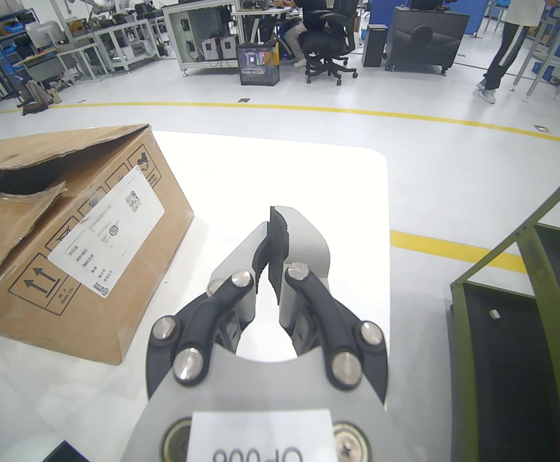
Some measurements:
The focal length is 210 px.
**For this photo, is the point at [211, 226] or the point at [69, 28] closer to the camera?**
The point at [211, 226] sits closer.

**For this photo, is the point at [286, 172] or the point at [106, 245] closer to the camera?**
The point at [106, 245] sits closer.

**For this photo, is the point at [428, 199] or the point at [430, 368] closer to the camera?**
The point at [430, 368] sits closer.

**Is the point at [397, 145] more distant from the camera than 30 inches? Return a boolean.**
True

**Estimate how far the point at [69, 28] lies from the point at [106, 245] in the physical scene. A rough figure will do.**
Around 248 inches.

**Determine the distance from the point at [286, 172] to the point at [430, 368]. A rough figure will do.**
Approximately 32 inches.

